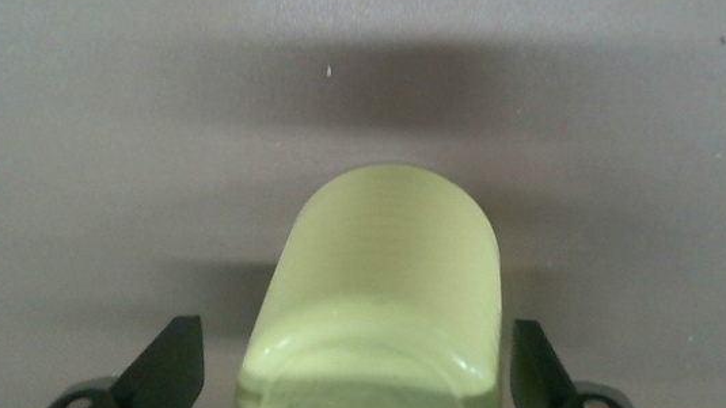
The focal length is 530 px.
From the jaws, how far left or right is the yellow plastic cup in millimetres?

Right: 5 mm

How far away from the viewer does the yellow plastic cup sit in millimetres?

100 mm

